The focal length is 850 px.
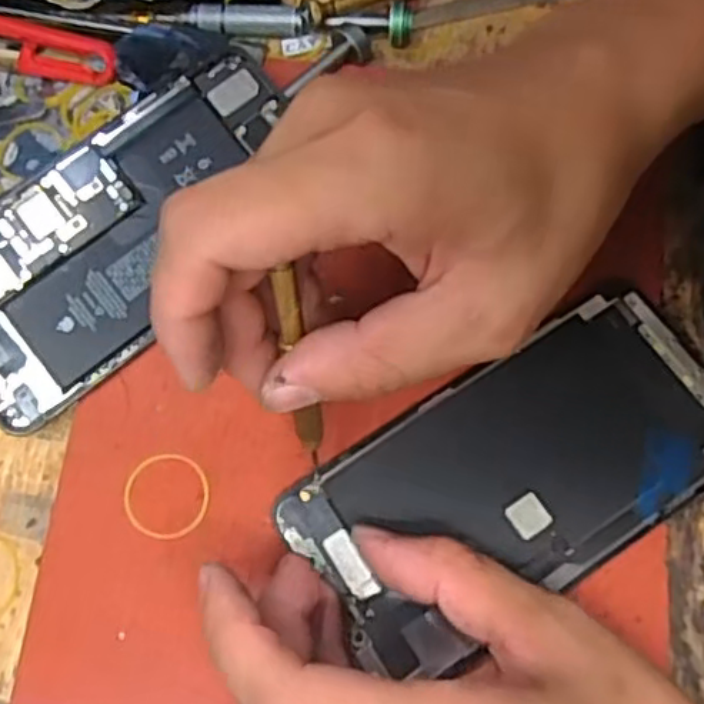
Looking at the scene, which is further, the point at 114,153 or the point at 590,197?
the point at 114,153

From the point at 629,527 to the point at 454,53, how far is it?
0.655ft

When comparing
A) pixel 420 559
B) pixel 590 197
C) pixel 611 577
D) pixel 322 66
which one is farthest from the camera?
pixel 322 66

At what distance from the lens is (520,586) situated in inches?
10.11

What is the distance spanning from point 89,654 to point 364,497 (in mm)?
102

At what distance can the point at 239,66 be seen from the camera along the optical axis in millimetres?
320

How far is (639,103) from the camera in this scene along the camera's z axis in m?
0.223

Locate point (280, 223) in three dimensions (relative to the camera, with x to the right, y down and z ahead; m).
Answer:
(-0.016, -0.029, 0.184)

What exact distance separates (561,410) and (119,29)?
234mm

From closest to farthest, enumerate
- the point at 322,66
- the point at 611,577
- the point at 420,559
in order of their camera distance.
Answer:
1. the point at 420,559
2. the point at 611,577
3. the point at 322,66

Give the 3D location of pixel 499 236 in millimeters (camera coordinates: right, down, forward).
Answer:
(35, -29, 206)

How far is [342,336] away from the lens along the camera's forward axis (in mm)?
223

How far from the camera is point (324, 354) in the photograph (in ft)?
0.730

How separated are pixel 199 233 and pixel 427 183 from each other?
0.171 feet

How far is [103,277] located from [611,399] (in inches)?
7.30

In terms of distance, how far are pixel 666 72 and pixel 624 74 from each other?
0.012 m

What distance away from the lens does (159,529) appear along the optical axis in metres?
0.290

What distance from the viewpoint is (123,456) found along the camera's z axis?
0.972 feet

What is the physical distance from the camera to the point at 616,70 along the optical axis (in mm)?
224

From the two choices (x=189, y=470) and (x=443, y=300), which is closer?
(x=443, y=300)

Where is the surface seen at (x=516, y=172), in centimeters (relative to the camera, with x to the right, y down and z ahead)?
(3.8, -4.3, 20.1)

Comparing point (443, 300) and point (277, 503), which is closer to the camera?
point (443, 300)

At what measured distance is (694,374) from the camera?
1.018 ft
